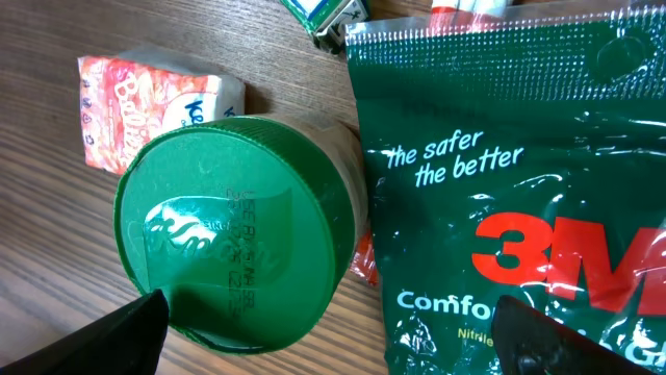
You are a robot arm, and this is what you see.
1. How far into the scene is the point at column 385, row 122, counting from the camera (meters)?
0.118 meters.
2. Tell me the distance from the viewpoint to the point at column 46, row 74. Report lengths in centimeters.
19.2 centimeters.
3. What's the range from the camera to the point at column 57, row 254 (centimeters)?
22.5 centimeters.
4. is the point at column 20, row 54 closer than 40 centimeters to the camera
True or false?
True.
